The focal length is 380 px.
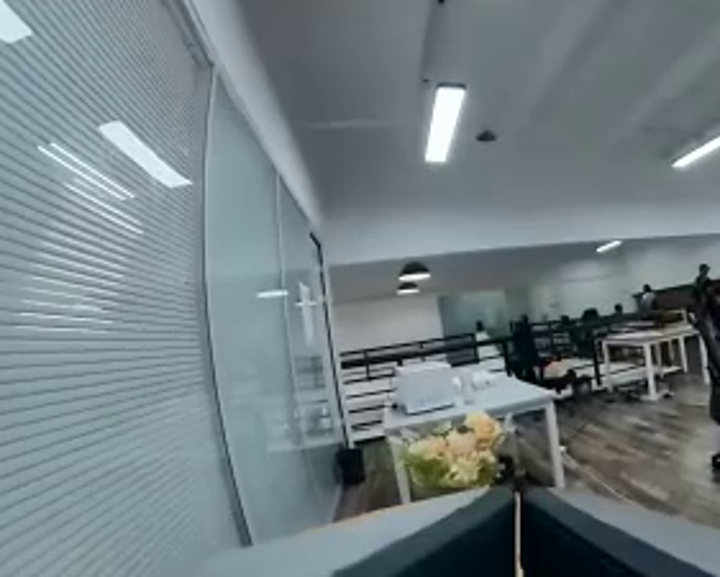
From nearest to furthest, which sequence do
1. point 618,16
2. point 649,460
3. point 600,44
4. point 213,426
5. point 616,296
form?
point 213,426, point 649,460, point 618,16, point 600,44, point 616,296

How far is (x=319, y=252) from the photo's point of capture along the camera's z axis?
4.499 meters

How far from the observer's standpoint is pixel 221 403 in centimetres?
141.3

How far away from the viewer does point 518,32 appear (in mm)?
2808

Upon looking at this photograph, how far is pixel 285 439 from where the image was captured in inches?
83.13

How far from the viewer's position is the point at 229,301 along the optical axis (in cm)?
165.6

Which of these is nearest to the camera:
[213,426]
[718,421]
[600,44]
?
[213,426]

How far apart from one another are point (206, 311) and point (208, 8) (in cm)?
113.6

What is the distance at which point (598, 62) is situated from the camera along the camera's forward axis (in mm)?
2967

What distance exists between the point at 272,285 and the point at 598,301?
4.310 meters

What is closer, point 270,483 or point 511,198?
point 270,483

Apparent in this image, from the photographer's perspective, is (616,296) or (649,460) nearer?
(649,460)

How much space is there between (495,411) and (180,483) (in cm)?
155.6

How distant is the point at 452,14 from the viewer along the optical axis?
106.60 inches

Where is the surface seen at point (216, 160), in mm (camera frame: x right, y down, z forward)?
(-599, -508, 1614)

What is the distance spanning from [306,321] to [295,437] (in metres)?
1.125

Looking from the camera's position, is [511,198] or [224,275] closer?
[224,275]

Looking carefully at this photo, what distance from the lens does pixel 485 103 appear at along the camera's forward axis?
387.7 cm

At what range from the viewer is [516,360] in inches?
175.53

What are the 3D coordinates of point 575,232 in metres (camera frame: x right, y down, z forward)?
(2.736, -0.778, 4.456)

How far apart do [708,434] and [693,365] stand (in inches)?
108.55

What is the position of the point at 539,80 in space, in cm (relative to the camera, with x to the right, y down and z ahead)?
(167.6, -218.2, 338.6)

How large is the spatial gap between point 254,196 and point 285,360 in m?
0.955
